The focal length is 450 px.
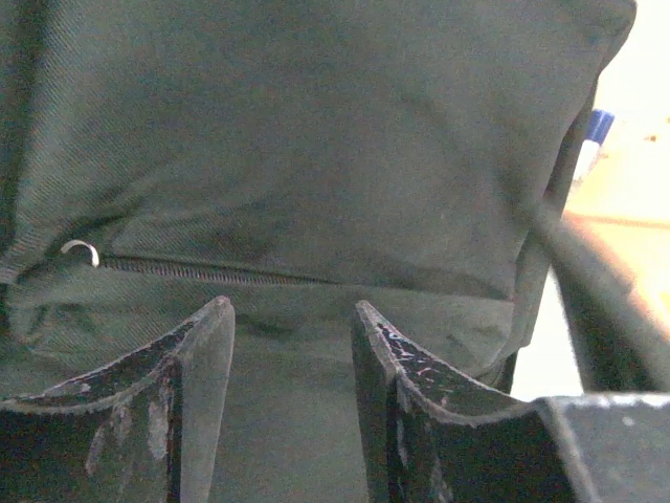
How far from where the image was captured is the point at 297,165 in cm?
17.7

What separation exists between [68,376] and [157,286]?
4.2cm

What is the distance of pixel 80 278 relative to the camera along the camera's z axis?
5.21 inches

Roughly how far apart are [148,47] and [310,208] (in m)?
0.08

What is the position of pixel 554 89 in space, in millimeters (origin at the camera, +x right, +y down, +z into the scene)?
(111, -82, 235)

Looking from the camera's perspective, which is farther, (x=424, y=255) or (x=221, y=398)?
(x=424, y=255)

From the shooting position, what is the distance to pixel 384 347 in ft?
0.33

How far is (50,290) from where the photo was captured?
5.03 inches

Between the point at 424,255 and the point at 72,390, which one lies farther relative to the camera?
the point at 424,255

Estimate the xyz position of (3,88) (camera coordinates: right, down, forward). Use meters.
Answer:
(-0.094, -0.046, 0.122)

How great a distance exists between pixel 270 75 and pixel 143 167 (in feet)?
0.19

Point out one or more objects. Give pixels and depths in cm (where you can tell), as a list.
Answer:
- small metal ring (80, 248)
- bag fabric (286, 136): 17.3 cm
- closed zipper (202, 272): 15.5 cm

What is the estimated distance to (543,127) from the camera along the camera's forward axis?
9.49 inches

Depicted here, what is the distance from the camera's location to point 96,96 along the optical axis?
0.450ft

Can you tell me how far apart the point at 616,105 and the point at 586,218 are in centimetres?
10.2

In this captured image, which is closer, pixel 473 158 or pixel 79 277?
pixel 79 277

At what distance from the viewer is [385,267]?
7.86 inches

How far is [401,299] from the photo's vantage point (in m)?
0.20
